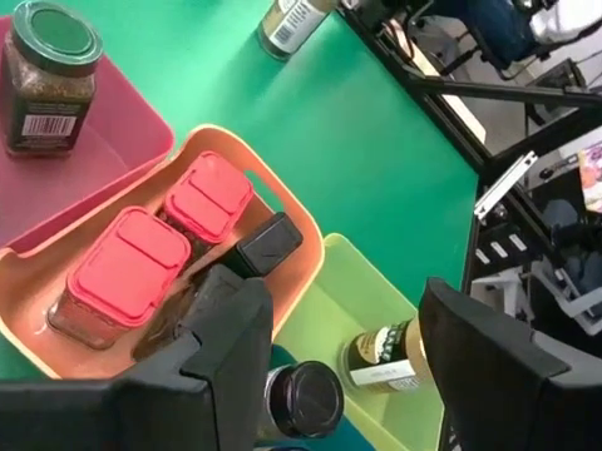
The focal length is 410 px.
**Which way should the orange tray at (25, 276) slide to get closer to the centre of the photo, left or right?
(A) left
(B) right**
B

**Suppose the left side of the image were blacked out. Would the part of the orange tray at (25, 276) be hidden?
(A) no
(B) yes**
B

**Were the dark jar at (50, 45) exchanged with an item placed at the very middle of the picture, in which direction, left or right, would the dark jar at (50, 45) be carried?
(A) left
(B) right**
B

